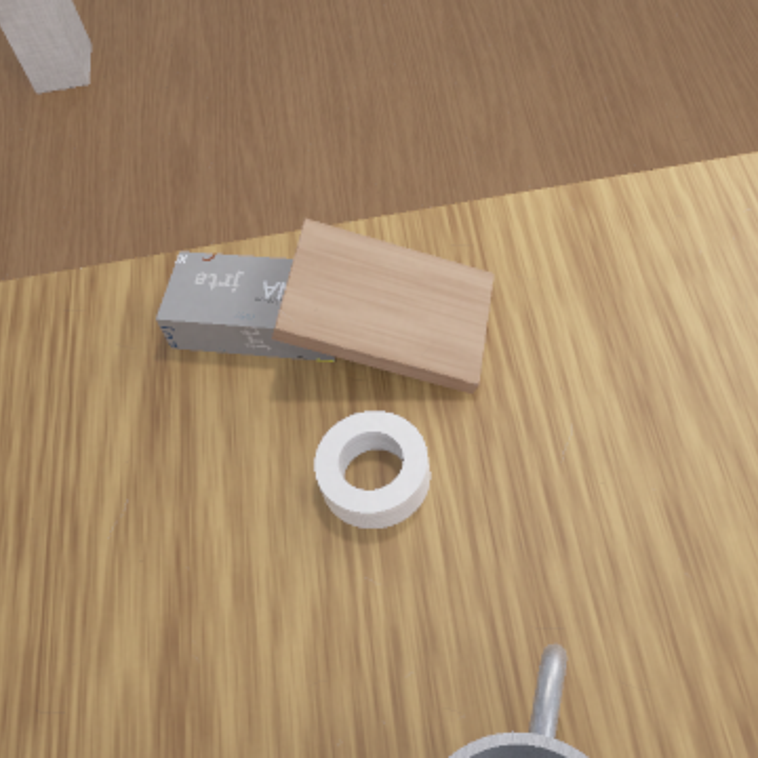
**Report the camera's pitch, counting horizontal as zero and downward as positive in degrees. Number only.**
57

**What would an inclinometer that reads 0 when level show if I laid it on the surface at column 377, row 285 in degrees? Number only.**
20

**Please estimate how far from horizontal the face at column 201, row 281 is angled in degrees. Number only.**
0

